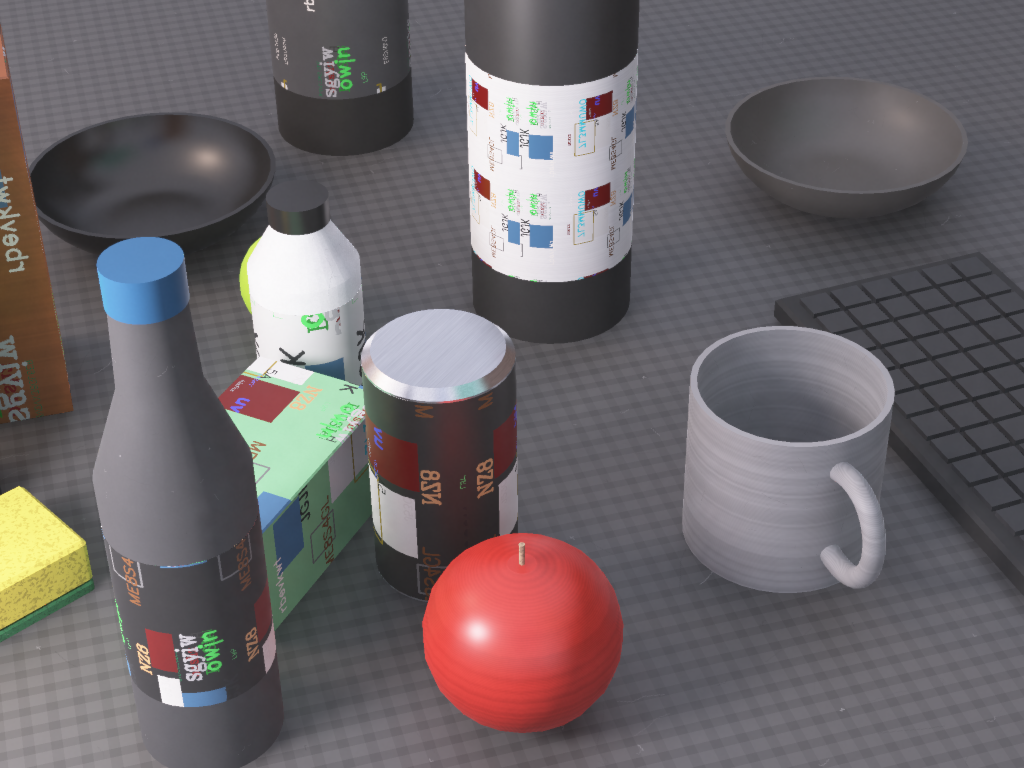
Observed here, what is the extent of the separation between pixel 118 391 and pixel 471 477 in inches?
7.08

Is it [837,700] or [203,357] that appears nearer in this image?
[837,700]

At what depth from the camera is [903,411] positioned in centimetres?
91.4

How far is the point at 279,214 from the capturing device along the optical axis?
34.24 inches

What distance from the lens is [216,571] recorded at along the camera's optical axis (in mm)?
691

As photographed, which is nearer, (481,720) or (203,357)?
(481,720)

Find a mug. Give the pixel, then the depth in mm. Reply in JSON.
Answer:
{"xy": [781, 487], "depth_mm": 798}

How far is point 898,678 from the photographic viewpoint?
0.791 meters

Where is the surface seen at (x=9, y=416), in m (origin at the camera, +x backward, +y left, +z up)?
(-0.940, 0.257, -0.017)

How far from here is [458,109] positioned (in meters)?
1.208

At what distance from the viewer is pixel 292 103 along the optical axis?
1.150 meters

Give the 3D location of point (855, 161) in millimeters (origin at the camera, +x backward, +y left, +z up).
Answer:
(-1139, -213, 138)

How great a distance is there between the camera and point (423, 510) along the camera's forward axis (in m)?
0.794

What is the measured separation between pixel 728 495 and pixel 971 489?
134mm

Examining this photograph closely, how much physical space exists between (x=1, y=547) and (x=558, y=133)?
33.4cm

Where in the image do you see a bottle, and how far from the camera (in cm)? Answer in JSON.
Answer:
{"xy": [307, 286], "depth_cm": 87.9}

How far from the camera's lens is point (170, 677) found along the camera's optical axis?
28.31 inches

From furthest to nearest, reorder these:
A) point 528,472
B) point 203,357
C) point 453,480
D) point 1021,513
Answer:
point 203,357 → point 528,472 → point 1021,513 → point 453,480

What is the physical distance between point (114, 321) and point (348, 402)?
225mm
